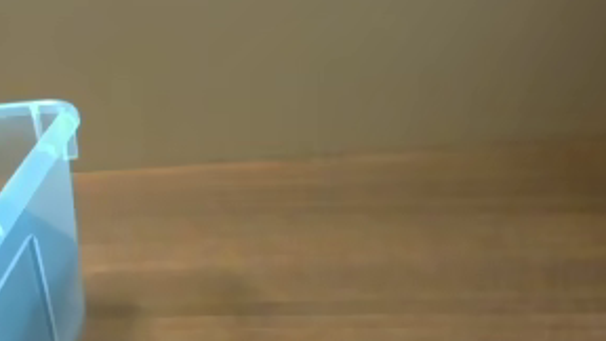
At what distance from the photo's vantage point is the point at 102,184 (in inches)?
23.35

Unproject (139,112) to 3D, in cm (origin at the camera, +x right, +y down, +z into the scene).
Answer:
(-14.8, -5.2, 60.5)

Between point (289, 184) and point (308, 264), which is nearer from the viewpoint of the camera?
point (308, 264)

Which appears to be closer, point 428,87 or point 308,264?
point 308,264

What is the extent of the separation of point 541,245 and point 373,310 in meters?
0.135

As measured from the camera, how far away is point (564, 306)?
419mm

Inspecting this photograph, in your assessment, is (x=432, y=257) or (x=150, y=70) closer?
(x=432, y=257)

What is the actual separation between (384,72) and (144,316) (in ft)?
0.991

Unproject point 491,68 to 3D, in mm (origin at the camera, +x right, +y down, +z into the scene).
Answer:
(155, -86, 603)

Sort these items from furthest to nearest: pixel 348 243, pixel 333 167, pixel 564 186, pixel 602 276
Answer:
pixel 333 167
pixel 564 186
pixel 348 243
pixel 602 276

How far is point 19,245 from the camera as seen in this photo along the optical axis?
0.284 metres

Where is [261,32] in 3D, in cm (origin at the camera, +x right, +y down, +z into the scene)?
(-3.6, -11.6, 57.8)

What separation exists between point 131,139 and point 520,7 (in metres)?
0.348

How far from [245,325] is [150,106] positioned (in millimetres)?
266

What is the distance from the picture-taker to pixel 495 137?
0.632 m

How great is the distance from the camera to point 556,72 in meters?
0.606

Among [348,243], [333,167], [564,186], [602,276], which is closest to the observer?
[602,276]

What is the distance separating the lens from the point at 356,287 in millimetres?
441

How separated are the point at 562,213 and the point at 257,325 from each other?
244mm

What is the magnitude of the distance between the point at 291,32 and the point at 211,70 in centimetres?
7.6

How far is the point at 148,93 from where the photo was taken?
0.597 metres

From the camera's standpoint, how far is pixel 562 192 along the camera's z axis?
1.777ft

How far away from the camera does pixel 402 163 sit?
60.4 cm
